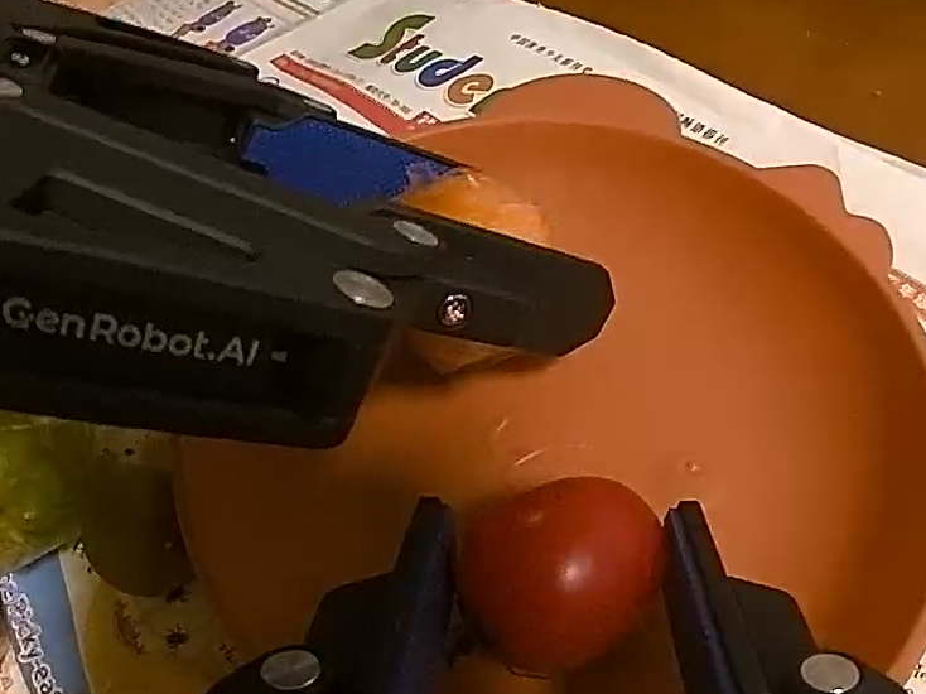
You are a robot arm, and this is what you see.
The estimated depth of the green fruit @ column 0, row 472 from the camera is 122 millimeters.
The red tomato @ column 562, row 563 is roughly 31 millimeters across.
The distance from the camera to the red tomato @ column 562, row 563 is 104 millimeters.
Going straight from the red tomato @ column 562, row 563 to the green fruit @ column 0, row 472 covers 112 millimeters.
